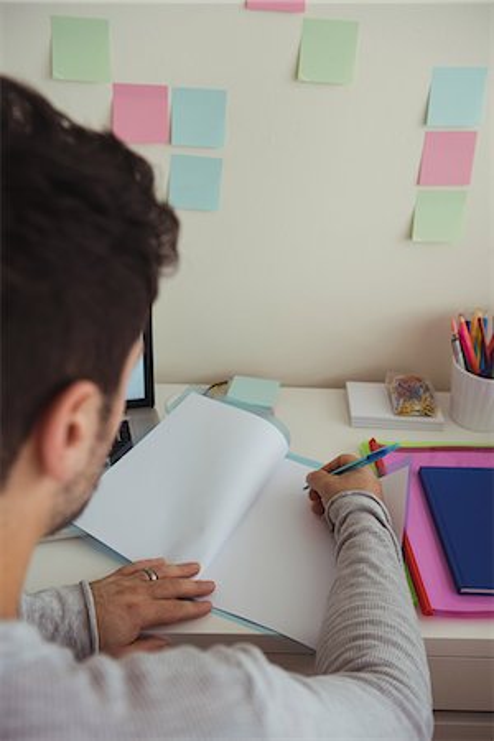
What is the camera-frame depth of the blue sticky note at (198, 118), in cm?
94.8
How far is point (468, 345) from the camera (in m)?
0.997
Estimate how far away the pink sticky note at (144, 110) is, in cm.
95.0
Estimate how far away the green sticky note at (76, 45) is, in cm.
90.9
